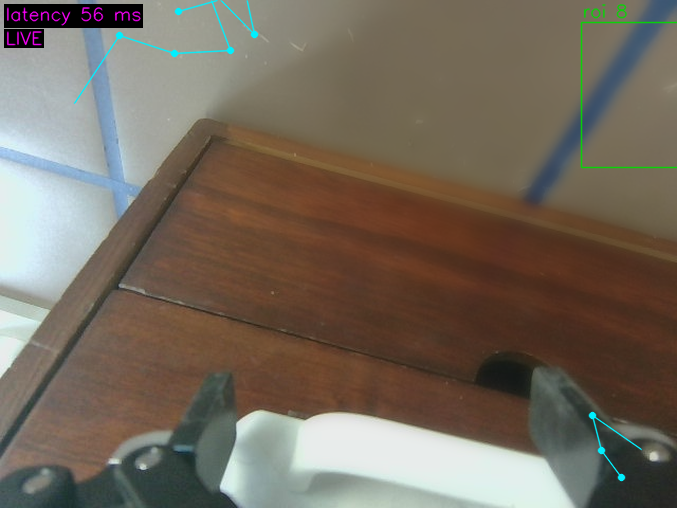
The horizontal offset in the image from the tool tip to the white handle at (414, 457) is 1.3 centimeters to the right.
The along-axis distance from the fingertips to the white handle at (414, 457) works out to 1.6 centimeters.
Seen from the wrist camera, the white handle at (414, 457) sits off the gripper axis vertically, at 4.1 centimeters down.
